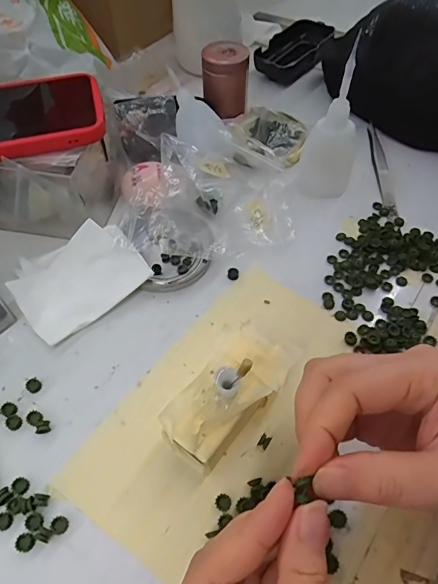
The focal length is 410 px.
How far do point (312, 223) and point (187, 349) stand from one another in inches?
5.84

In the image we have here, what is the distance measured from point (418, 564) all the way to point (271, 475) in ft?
0.279

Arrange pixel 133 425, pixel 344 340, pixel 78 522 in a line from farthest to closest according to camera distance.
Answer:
1. pixel 344 340
2. pixel 133 425
3. pixel 78 522

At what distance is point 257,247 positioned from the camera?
327 millimetres

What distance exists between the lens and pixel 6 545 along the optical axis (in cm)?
21.9

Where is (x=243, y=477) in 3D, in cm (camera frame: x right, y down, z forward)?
(1.4, 10.6, 23.5)

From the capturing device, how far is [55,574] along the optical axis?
0.699 feet

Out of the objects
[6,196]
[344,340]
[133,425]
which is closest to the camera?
[133,425]

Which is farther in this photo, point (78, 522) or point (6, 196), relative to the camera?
point (6, 196)

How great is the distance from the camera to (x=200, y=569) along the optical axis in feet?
0.487

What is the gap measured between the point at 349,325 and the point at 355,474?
0.476 feet

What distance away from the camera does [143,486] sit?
0.774ft

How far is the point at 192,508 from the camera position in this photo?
22.8 centimetres

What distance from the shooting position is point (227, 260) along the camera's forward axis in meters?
0.318

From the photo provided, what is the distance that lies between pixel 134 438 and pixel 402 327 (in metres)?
0.194

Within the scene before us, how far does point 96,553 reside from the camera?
8.59 inches

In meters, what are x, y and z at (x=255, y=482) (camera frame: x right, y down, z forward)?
(0.021, 0.108, 0.232)

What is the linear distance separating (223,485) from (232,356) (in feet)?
0.240

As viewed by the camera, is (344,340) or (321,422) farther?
(344,340)

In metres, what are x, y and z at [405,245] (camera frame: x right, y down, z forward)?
(0.146, -0.036, 0.320)

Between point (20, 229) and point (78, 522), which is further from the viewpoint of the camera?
point (20, 229)

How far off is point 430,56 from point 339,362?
32.0cm

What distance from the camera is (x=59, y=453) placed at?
247mm
